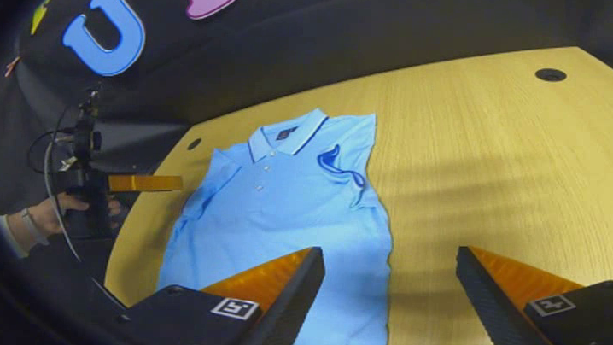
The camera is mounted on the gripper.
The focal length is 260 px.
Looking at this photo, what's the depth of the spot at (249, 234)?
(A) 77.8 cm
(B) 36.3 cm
B

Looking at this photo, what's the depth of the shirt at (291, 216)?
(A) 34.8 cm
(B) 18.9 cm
A

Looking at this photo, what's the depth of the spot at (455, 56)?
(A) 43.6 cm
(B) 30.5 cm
A

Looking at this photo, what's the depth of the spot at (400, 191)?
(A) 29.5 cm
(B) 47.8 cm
A

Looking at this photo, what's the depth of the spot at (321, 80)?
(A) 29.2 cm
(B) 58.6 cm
B

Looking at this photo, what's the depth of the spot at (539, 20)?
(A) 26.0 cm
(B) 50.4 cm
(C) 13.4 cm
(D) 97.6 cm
A

